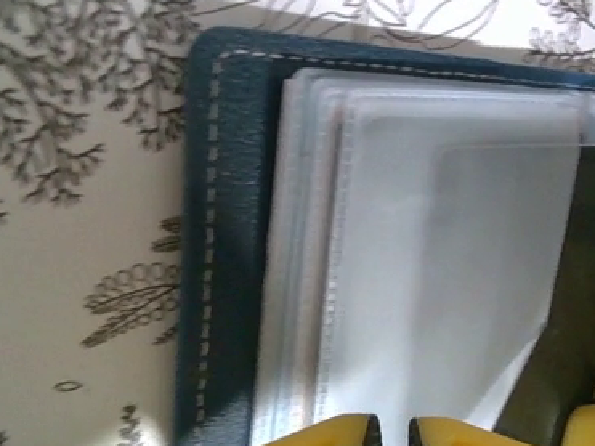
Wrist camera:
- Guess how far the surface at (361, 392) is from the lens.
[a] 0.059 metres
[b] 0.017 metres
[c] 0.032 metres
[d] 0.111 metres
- [d]
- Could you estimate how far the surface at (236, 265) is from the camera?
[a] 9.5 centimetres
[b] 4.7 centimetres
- [a]
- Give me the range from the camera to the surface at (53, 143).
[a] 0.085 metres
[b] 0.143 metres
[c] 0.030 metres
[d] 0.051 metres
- [a]
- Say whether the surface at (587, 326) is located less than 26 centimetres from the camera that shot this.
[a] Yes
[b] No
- [a]
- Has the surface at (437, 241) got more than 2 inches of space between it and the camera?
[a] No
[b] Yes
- [b]
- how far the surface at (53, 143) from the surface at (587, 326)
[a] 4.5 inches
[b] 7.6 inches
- [a]
